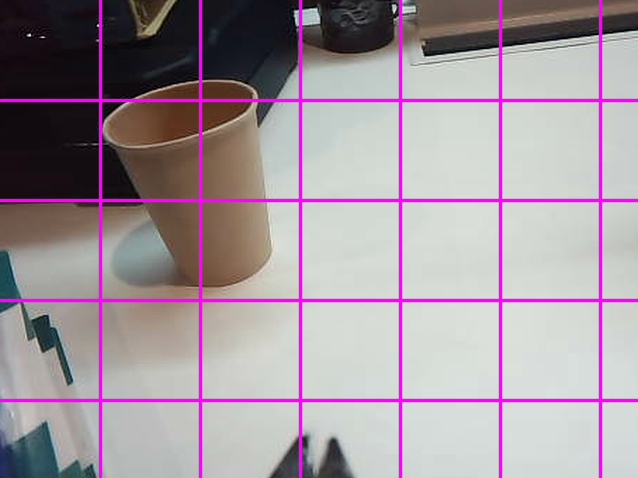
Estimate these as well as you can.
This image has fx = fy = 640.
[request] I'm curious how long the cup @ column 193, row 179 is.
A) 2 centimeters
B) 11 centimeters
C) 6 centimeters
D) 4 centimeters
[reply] B) 11 centimeters
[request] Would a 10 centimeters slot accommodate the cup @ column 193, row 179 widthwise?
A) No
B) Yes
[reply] B) Yes
